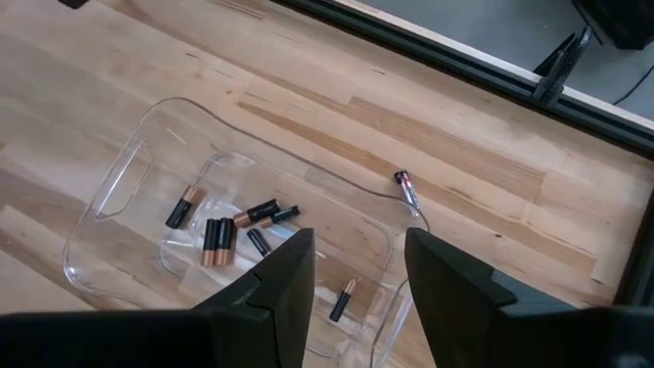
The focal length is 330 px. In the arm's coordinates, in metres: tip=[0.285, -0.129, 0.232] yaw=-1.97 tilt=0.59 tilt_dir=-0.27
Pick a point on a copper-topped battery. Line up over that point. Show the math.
Copper-topped battery: at (267, 209)
Going straight down, the gripper lands at: (364, 256)
Offset right in the picture ≈ -0.100 m
Offset up in the picture ≈ 0.048 m
Picture right, in the arm's axes = (cos(yaw), sin(yaw)) = (cos(-1.97), sin(-1.97)) = (-0.389, -0.921)
Picture up, in the arm's axes = (-sin(yaw), cos(yaw)) = (0.921, -0.389)
Move = offset right × picture right + offset up × picture up = -0.100 × (-0.389, -0.921) + 0.048 × (0.921, -0.389) = (0.083, 0.073) m
New position = tip + move = (0.285, -0.129) + (0.083, 0.073) = (0.368, -0.056) m
Distance to move = √(0.083² + 0.073²) = 0.111 m
Lined up before moving (within 0.02 m)? 0.111 ≥ 0.02, so no
